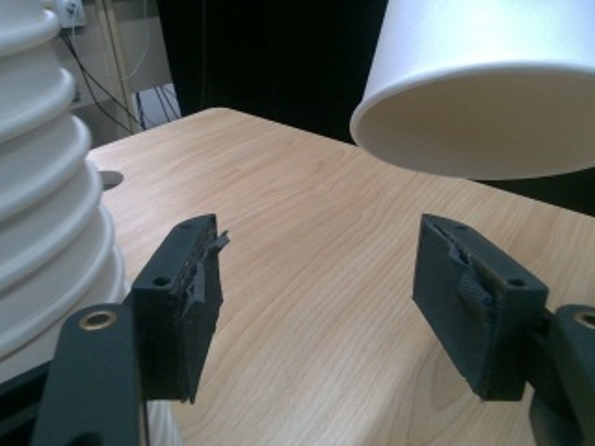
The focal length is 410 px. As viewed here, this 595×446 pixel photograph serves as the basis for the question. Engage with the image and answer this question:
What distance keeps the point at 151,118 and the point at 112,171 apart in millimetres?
1477

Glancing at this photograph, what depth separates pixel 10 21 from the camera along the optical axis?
0.237 feet

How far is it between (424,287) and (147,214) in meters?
0.320

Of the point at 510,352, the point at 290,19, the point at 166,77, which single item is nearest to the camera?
the point at 510,352

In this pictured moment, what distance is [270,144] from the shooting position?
506mm

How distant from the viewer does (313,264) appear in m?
0.316

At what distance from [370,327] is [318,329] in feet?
0.111

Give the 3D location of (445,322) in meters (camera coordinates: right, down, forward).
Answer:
(0.033, 0.022, 0.091)

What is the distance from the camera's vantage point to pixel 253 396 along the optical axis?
223mm

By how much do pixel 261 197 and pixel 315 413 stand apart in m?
0.225

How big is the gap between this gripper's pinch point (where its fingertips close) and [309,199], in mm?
284

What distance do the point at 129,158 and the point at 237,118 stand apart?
0.175m

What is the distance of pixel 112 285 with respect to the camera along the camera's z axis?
10.9 cm

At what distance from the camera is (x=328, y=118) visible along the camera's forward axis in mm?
1304

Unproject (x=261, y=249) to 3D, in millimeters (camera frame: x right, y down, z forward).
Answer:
(-30, 22, 331)

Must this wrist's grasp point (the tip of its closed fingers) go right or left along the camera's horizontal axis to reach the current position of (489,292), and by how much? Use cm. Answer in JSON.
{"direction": "right", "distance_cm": 3.2}

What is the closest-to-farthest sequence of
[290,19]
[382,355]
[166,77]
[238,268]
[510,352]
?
[510,352] → [382,355] → [238,268] → [290,19] → [166,77]

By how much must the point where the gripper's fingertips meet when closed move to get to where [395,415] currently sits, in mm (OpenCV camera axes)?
(48, 95, 103)

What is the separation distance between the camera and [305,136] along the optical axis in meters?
0.526

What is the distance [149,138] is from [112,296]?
453 millimetres

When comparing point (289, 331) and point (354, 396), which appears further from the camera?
point (289, 331)

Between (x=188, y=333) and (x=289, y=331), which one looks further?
(x=289, y=331)

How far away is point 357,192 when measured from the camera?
1.338 feet

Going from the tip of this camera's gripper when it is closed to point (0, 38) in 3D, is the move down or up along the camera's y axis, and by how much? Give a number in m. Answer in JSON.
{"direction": "up", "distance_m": 0.040}

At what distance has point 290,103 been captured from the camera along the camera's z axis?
4.633 feet

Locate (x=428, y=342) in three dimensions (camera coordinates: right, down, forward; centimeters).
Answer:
(8.2, 7.5, 25.7)

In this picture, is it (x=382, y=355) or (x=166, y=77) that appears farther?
(x=166, y=77)
